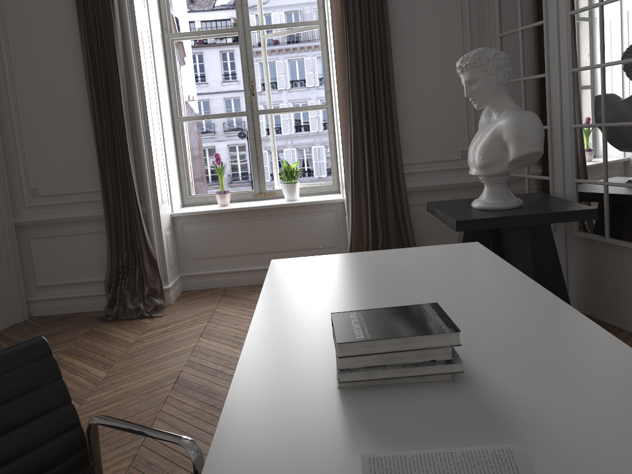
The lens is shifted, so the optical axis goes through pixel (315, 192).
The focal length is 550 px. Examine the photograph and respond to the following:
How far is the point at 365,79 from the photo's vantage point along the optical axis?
4.12 m

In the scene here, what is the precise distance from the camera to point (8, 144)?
4.26 metres

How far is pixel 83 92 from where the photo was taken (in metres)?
4.21

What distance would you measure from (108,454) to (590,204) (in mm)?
2886

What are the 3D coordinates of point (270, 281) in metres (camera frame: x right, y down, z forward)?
(-0.17, 0.33, 2.02)

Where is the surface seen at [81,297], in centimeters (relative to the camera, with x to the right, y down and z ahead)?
(-188, 84, 437)

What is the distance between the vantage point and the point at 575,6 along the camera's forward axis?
3.19 meters

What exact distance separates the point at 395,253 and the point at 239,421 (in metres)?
1.33

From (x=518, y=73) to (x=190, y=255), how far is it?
2.99 m

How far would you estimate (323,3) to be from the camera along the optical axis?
4.80 meters

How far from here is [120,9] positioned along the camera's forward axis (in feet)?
13.5

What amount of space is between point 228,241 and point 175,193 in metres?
0.63

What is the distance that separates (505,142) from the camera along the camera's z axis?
9.71 feet

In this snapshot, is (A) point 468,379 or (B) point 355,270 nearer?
(A) point 468,379

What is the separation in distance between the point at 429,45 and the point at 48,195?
3.20 m

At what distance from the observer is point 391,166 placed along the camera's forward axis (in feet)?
13.8

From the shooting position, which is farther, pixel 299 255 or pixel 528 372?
pixel 299 255

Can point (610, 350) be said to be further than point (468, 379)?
Yes

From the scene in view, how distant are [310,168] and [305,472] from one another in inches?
276

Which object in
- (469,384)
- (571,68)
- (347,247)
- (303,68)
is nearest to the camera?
(469,384)

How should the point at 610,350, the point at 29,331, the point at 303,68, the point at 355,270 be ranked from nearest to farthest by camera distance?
the point at 610,350, the point at 355,270, the point at 29,331, the point at 303,68

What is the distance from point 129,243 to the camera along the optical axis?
421 centimetres

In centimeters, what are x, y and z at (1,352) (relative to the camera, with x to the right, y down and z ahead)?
(-61, 31, 105)
